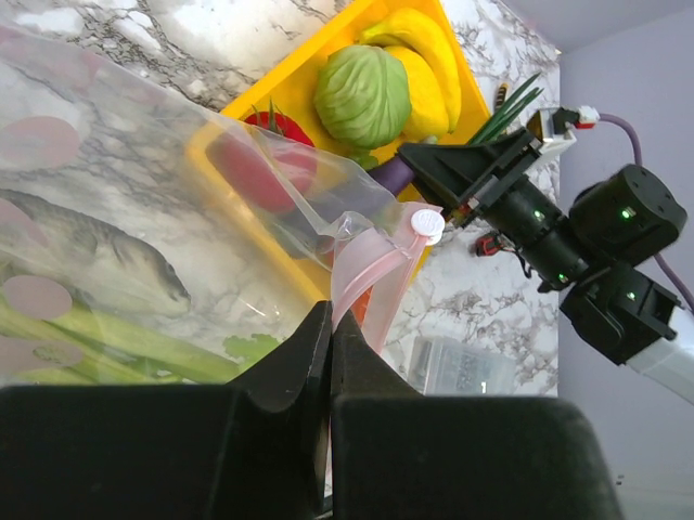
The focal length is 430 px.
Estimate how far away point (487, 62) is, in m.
0.680
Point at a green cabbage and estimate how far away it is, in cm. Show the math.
Location: (362, 92)
Endpoints: (362, 46), (362, 147)
Size in the image = 147 - 46 = 101 px
True size: about 9.3 cm
Depth = focal length * true size / size in the image = 430 * 9.3 / 101 = 39.6 cm
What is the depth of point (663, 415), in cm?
75.2
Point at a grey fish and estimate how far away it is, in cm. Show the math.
Location: (114, 270)
Endpoints: (77, 294), (105, 222)
Size in the image = sqrt((105 - 77)^2 + (294 - 222)^2) = 77 px
True size: about 5.9 cm
Depth = focal length * true size / size in the image = 430 * 5.9 / 77 = 32.9 cm
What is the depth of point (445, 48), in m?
0.480
